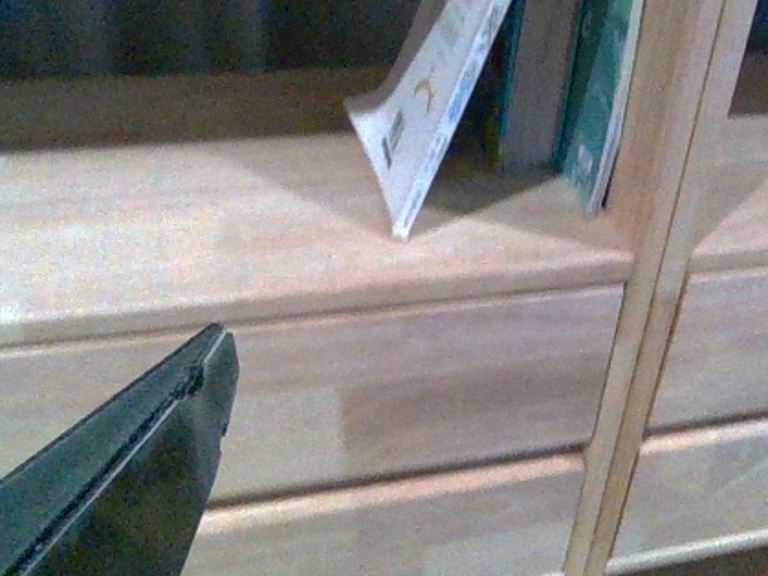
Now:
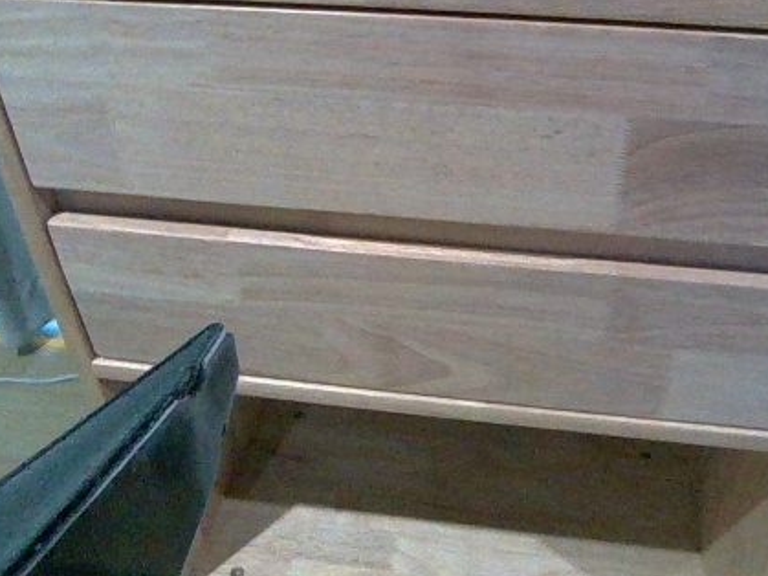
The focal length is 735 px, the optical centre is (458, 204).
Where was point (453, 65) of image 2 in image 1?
hidden
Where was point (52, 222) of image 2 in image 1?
out of view
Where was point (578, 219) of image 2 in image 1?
[308, 473]
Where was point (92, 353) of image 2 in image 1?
out of view
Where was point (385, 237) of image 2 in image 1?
hidden
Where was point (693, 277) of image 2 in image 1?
[428, 490]
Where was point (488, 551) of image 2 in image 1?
out of view
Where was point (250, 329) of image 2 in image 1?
out of view
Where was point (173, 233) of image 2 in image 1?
out of view
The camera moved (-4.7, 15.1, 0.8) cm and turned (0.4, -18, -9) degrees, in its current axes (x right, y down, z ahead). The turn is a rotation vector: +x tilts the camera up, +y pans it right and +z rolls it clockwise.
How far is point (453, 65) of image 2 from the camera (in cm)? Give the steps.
Match in image 1: hidden, so can't triangulate
Depth ≈ 39.8 cm
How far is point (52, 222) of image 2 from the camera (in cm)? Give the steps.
Match in image 1: out of view, so can't triangulate
Depth ≈ 50.1 cm
